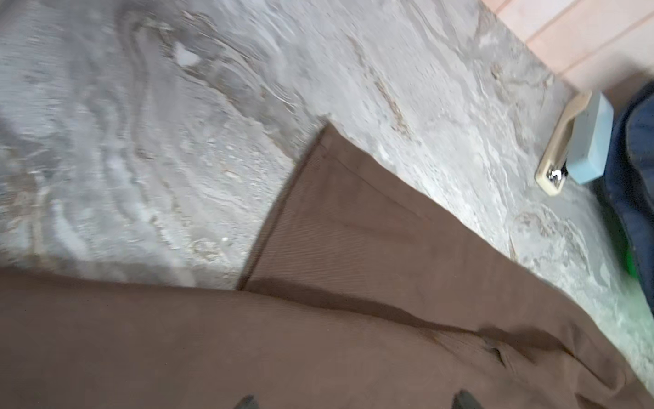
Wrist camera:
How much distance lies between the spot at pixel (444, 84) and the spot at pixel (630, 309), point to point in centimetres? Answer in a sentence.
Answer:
A straight line from the spot at pixel (444, 84) to the spot at pixel (630, 309) would be 42.9 cm long.
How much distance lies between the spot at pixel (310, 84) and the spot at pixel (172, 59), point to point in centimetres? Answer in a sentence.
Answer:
A straight line from the spot at pixel (310, 84) to the spot at pixel (172, 59) would be 12.1 cm long.
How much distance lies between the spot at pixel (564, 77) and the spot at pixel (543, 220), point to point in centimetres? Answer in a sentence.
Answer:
A straight line from the spot at pixel (564, 77) to the spot at pixel (543, 220) would be 24.1 cm long.
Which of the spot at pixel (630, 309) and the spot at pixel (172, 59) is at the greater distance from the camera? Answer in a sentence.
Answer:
Checking the spot at pixel (630, 309) against the spot at pixel (172, 59), the farther from the camera turns out to be the spot at pixel (630, 309).
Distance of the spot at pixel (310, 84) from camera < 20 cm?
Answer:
Nope
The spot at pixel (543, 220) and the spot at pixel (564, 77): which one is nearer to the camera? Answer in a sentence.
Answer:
Comparing the spot at pixel (543, 220) and the spot at pixel (564, 77), the smaller distance from the camera belongs to the spot at pixel (543, 220).
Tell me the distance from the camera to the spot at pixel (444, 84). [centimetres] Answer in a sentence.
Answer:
Seen from the camera, the spot at pixel (444, 84) lies at a depth of 38.2 cm.
